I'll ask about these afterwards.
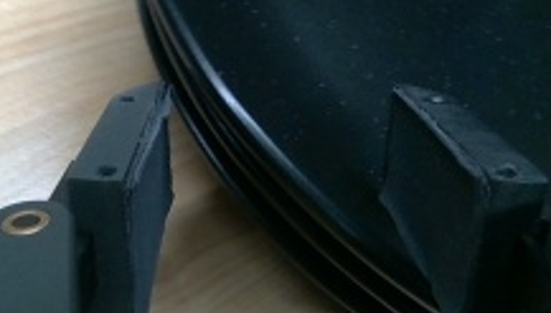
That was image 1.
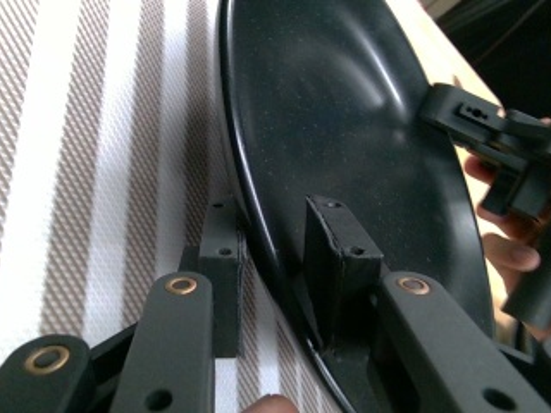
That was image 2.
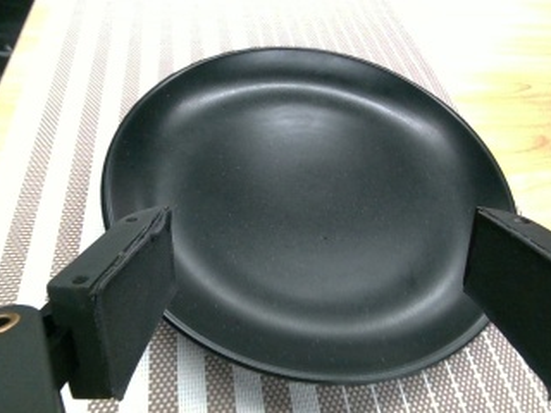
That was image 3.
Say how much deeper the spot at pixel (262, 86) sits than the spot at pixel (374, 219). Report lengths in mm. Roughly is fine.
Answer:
36 mm.
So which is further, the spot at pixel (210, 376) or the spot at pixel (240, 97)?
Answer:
The spot at pixel (240, 97).
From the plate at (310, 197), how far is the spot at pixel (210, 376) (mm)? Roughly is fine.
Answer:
106 mm.
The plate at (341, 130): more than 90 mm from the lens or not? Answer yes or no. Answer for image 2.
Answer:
Yes.
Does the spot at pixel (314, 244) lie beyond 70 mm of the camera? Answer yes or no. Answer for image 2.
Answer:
Yes.
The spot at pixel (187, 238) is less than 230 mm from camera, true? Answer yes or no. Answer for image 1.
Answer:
Yes.
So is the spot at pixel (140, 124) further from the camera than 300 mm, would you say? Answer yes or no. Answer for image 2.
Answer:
No.
